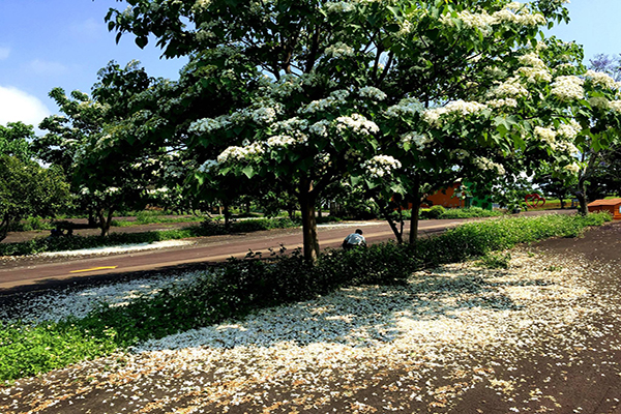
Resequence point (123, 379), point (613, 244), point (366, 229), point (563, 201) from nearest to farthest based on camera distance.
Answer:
point (123, 379) < point (613, 244) < point (366, 229) < point (563, 201)

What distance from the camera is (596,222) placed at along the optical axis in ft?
73.9

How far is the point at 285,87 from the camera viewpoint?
7.14m

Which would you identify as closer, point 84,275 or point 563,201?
point 84,275

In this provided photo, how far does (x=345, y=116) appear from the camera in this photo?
600 centimetres

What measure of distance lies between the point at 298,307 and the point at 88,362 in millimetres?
3857

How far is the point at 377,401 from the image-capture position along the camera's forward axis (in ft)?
14.3

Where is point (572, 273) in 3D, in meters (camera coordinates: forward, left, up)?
(10.73, -7.27, -1.85)

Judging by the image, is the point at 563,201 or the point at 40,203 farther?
the point at 563,201

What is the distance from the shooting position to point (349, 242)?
42.4 feet

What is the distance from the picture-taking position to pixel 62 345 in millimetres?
5762

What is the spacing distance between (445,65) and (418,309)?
200 inches

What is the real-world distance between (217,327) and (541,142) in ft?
21.4

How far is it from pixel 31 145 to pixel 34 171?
19.4 ft

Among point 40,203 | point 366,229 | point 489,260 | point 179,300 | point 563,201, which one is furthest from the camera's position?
point 563,201

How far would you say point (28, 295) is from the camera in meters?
10.4

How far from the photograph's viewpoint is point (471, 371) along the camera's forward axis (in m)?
5.04

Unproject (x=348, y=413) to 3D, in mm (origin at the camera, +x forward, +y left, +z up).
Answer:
(4145, -404, -2209)

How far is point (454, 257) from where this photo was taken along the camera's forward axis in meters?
13.2

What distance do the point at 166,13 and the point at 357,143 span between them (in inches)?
207

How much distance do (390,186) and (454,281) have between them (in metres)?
5.94

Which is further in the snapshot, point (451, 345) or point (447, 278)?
point (447, 278)

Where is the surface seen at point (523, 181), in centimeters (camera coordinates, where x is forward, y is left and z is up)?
(1338, -734, 88)
